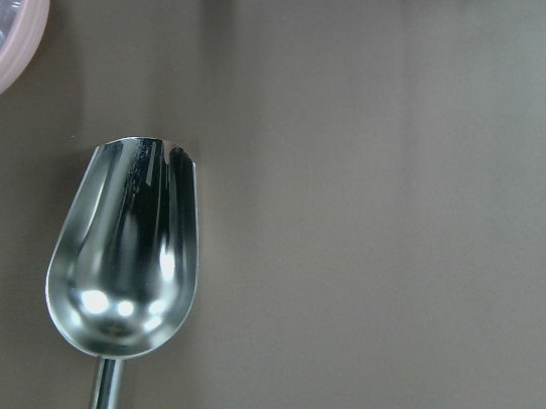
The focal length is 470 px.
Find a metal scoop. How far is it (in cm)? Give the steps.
Pixel: (122, 272)
Endpoints: (95, 356), (169, 142)
Apparent size = √((169 - 95)² + (356 - 142)²) = 226 px
True size ≈ 15.0 cm
Distance = focal length · true size / apparent size = 470 · 15.0 / 226 = 31.2 cm
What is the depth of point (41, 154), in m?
0.34
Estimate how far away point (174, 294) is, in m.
0.32
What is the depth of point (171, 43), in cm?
34.5
